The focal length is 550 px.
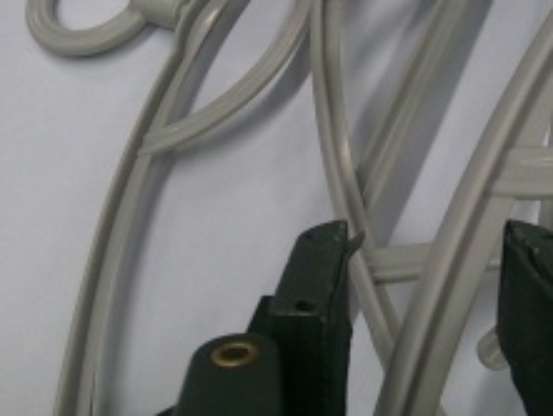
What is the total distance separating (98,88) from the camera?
0.240 metres

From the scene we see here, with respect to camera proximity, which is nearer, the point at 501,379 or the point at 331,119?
the point at 501,379

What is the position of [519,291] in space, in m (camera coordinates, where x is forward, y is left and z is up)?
(0.086, -0.041, -0.014)

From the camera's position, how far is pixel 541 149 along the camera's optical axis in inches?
2.97

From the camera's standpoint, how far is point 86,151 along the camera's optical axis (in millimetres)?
230

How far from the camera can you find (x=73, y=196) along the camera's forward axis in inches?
8.82

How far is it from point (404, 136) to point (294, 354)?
119mm

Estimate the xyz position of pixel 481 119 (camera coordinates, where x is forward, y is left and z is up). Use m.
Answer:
(0.189, -0.074, 0.032)

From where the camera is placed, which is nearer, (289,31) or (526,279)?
(526,279)

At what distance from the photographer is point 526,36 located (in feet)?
0.642

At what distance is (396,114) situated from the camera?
17.9 centimetres

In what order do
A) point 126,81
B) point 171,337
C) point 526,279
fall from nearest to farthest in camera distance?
1. point 526,279
2. point 171,337
3. point 126,81

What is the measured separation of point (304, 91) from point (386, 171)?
5.6 cm

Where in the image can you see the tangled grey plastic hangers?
[466, 246]

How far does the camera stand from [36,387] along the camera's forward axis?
199 mm

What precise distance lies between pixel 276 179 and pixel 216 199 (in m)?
0.023

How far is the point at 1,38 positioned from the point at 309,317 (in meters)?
0.244

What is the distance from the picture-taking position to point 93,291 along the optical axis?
7.70 inches
